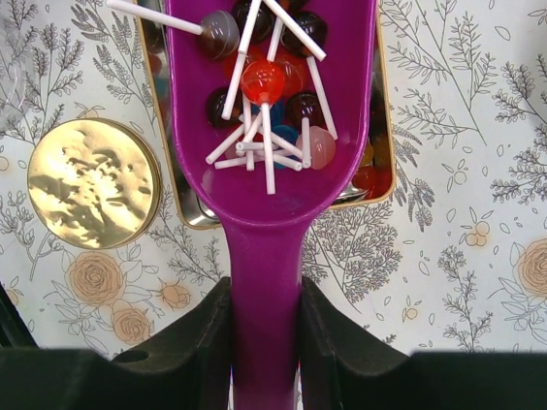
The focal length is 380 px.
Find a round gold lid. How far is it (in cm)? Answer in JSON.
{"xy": [92, 173], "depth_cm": 23.8}
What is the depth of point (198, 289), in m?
0.26
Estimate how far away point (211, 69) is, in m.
0.12
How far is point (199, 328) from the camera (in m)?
0.09
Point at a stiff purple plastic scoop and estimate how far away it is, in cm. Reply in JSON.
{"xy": [265, 227], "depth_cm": 10.8}
